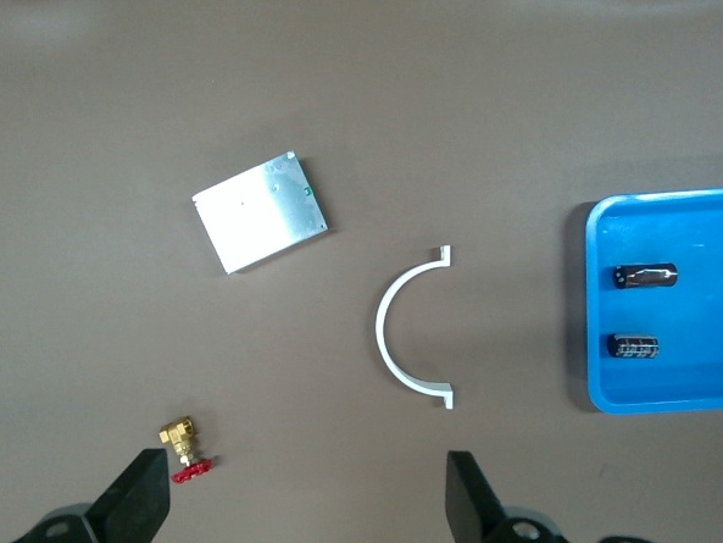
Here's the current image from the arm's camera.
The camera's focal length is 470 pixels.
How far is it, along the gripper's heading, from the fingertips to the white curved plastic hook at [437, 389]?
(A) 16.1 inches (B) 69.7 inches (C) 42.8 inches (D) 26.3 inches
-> (A) 16.1 inches
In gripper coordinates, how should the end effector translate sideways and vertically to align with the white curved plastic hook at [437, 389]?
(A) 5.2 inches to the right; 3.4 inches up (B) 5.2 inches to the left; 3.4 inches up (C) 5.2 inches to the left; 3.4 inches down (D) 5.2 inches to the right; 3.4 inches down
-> (D) 5.2 inches to the right; 3.4 inches down
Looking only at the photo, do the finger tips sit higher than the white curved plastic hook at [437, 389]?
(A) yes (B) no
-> (B) no
